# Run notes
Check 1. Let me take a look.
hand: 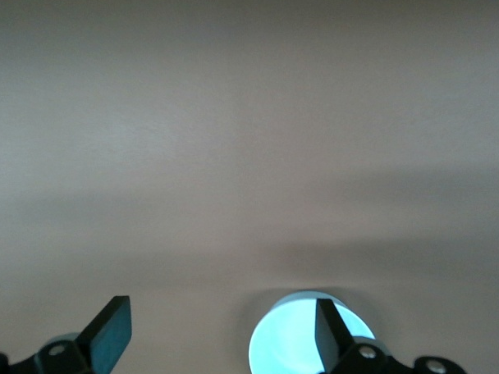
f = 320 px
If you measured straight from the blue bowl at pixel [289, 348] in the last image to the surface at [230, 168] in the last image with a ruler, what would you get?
My estimate is 8.0 inches.
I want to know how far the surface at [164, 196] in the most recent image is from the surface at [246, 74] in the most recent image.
My estimate is 6.0 inches.
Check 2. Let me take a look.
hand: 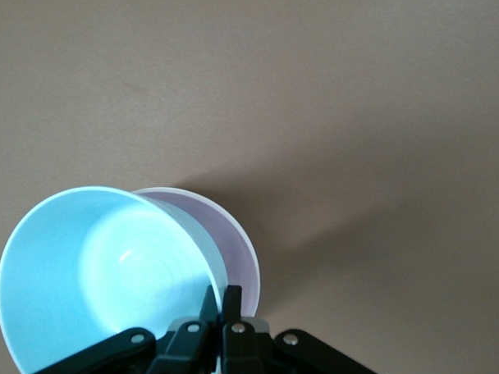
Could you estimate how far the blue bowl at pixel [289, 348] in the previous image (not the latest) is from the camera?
Depth: 13.3 inches.
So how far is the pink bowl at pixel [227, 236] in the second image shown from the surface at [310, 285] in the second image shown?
They're about 3.0 inches apart.
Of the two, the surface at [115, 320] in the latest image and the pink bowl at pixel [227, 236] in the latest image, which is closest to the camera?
The surface at [115, 320] in the latest image, I think.
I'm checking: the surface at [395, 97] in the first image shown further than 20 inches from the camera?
no
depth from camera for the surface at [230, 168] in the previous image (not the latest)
About 12.8 inches.
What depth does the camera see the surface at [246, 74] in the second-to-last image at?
12.3 inches from the camera.
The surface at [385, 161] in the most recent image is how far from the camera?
Its depth is about 9.2 inches.
